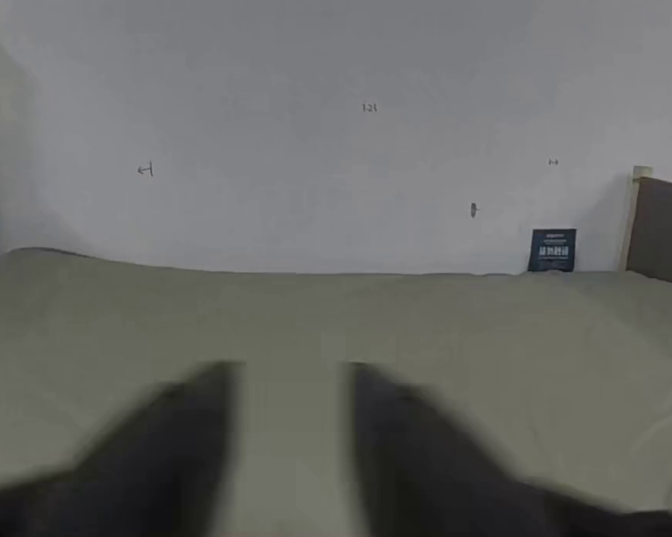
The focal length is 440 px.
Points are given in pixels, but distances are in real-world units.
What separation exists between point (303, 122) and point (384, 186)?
0.992 ft

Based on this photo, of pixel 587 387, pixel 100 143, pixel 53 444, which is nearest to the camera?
pixel 53 444

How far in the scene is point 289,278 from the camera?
1190 millimetres

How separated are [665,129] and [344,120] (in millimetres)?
1228

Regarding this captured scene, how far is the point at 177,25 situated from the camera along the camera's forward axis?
41.75 inches

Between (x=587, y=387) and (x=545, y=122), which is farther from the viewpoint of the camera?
(x=545, y=122)

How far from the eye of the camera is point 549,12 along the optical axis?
1136mm

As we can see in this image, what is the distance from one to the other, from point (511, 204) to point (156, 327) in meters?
1.089

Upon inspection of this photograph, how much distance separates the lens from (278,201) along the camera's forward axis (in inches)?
49.42

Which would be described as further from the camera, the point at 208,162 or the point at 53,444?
the point at 208,162

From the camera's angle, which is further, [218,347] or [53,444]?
[218,347]

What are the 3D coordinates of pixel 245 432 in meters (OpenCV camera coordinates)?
(-0.125, 0.239, 0.604)

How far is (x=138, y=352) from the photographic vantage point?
0.755 metres

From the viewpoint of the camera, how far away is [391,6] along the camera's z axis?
109.8 cm

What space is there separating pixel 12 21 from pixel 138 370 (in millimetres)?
1203

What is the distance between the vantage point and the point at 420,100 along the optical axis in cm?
119.8

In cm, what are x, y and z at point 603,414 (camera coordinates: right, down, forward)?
(44.9, 26.4, 64.4)

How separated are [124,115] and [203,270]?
0.518 m

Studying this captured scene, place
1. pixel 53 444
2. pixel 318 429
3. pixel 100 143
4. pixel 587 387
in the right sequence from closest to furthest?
pixel 53 444
pixel 318 429
pixel 587 387
pixel 100 143

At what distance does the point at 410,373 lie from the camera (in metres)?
0.786

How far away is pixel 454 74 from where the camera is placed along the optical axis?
1.181 meters

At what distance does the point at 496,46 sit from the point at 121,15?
114.2 centimetres

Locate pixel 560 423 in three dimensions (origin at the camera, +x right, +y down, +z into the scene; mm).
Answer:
(360, 261, 635)
